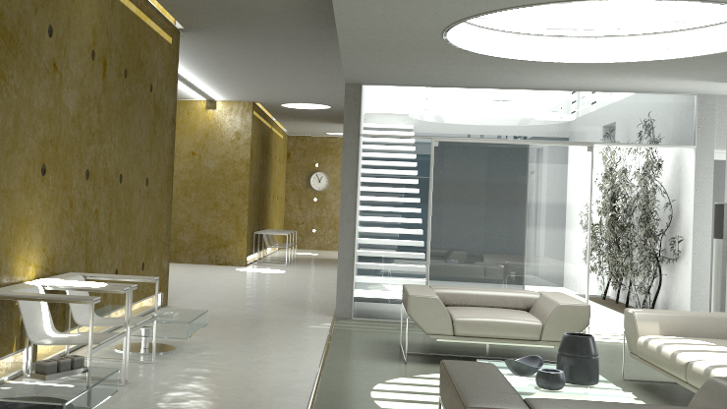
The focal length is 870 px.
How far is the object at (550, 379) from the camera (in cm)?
542.7
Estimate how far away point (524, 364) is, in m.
5.758
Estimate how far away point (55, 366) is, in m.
4.670
